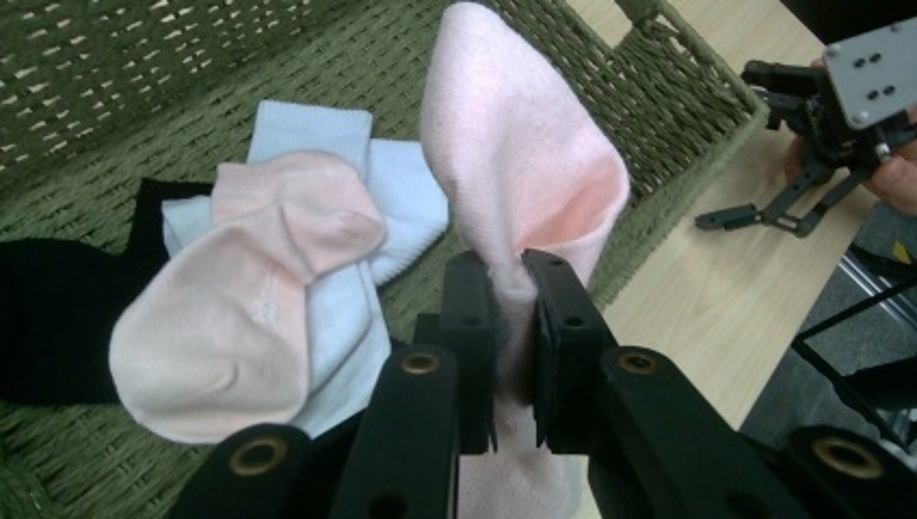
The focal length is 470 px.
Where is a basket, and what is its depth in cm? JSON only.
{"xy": [139, 81], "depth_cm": 25.8}
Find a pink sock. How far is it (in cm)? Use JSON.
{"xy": [208, 338], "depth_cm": 20.0}
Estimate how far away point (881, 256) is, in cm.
127.7
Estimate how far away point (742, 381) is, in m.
0.333
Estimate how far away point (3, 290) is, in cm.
21.9
